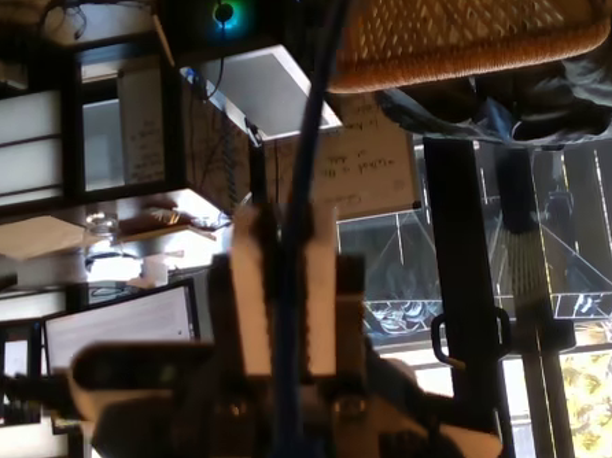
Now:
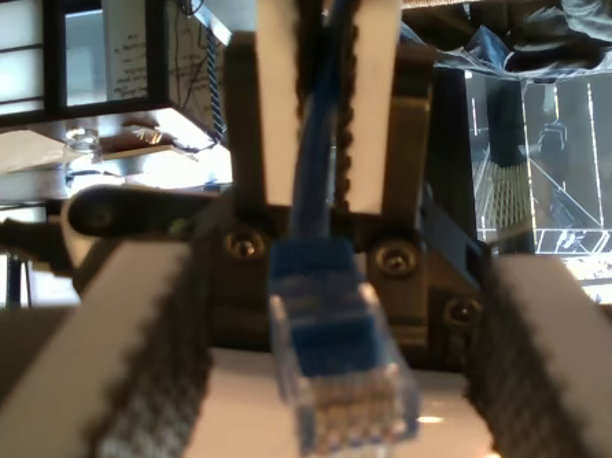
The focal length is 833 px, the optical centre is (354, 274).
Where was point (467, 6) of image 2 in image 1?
[472, 79]
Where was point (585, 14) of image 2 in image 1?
[589, 82]
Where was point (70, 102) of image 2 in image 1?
[89, 187]
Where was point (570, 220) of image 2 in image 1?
[586, 284]
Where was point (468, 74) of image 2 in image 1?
[476, 145]
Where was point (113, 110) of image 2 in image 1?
[131, 193]
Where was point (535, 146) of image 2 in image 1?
[545, 212]
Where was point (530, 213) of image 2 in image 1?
[545, 279]
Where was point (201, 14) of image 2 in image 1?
[215, 98]
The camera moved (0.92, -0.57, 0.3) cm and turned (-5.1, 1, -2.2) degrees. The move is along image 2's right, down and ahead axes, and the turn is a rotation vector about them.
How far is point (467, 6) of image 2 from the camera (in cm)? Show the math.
In image 1: (472, 79)
Lens distortion: small
Corrected for the turn = (472, 79) rotated by (5.1, -1, 2.2) degrees = (469, 4)
Disparity in x = 469 - 467 = 2 px, too small to triangulate
Depth ≈ 188.8 cm
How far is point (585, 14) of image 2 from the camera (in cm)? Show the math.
In image 1: (589, 82)
Lens distortion: small
Corrected for the turn = (589, 82) rotated by (5.1, -1, 2.2) degrees = (588, 12)
Disparity in x = 588 - 585 = 3 px, too small to triangulate
Depth ≈ 178.7 cm
